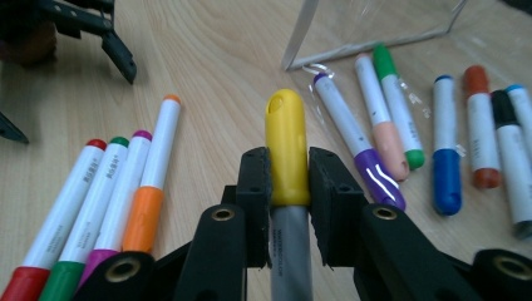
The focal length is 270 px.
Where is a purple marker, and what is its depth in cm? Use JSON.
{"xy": [108, 246], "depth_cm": 15.0}
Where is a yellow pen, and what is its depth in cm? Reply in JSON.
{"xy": [285, 110], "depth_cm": 11.6}
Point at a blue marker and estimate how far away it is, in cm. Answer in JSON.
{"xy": [446, 158], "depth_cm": 18.9}
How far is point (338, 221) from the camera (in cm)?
7.4
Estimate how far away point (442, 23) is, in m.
0.318
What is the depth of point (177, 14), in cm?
32.4
